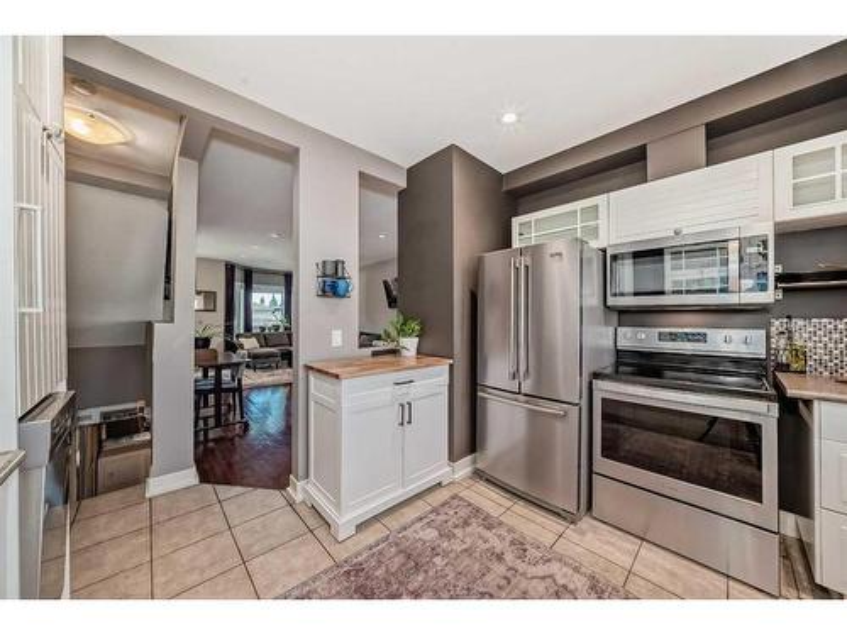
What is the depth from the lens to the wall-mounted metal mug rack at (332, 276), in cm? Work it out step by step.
Edges: (334, 259), (334, 298)
Physical size across the view ≈ 29.1 cm
Apparent size = 298 - 259 = 39 px
Focal length ≈ 320 px
Depth = focal length × physical size / apparent size = 320 × 29.1 / 39 = 238.8 cm
